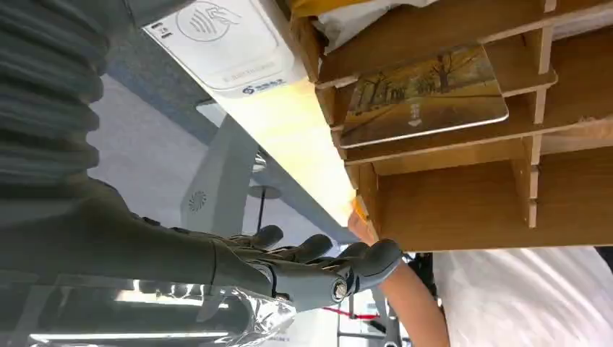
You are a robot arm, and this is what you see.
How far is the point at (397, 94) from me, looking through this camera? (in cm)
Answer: about 12.6 cm
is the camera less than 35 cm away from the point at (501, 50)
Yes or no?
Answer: yes
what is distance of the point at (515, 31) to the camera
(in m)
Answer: about 0.125 m
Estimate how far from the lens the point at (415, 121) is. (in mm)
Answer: about 109 mm
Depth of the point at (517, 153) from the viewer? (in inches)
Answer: about 7.5 in
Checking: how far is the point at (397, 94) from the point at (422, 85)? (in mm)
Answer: about 10 mm
